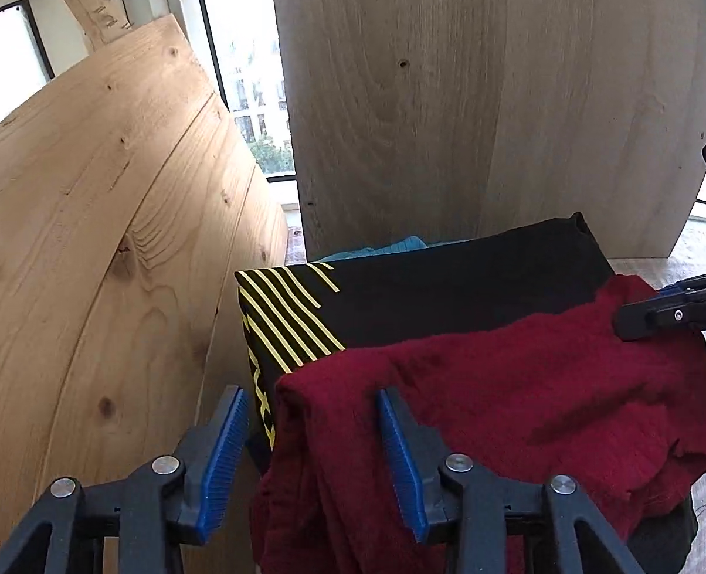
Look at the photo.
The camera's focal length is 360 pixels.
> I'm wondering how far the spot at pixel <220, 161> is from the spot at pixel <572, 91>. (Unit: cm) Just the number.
31.1
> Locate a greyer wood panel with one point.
<495, 78>
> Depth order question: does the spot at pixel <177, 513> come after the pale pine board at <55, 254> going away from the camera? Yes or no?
No.
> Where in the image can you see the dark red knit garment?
<524, 389>
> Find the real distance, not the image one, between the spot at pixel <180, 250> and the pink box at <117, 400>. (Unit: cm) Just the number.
No pink box in this image.
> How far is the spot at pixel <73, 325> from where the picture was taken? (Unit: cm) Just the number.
11.7
